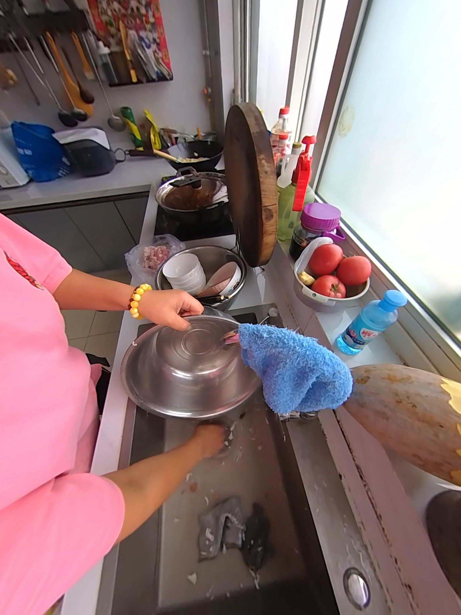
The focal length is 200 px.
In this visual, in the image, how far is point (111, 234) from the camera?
61.14 inches

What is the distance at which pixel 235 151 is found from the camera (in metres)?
0.530

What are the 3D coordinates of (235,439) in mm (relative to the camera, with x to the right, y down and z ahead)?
(16, 390, 578)

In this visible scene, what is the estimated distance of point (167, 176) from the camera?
1.432 meters

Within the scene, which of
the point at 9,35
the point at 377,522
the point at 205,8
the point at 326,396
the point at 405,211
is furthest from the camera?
the point at 205,8

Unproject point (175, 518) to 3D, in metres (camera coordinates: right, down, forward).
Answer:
(-0.136, 0.527, 0.487)

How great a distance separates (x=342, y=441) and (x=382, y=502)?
3.94 inches

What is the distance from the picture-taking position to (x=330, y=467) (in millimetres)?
396

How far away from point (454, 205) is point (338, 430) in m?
0.761

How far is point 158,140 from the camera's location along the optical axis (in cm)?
153.4

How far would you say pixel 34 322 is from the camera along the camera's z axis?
0.232 metres

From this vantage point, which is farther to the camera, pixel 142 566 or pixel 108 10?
pixel 108 10

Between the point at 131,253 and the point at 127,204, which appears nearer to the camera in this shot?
the point at 131,253

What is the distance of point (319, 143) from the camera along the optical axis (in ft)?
1.983

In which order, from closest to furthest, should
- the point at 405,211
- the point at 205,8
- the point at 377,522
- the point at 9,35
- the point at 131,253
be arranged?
the point at 377,522 → the point at 405,211 → the point at 131,253 → the point at 9,35 → the point at 205,8

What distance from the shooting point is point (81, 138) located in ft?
4.323

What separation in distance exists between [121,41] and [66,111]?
1.852 feet

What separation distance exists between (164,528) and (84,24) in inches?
95.80

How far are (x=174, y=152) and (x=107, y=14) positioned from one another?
3.066ft

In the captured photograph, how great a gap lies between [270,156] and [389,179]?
1.458 ft

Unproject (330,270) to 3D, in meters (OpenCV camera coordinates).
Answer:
(0.236, -0.087, 0.459)

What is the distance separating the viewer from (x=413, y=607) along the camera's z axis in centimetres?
29.7

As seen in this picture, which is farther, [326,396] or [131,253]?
[131,253]
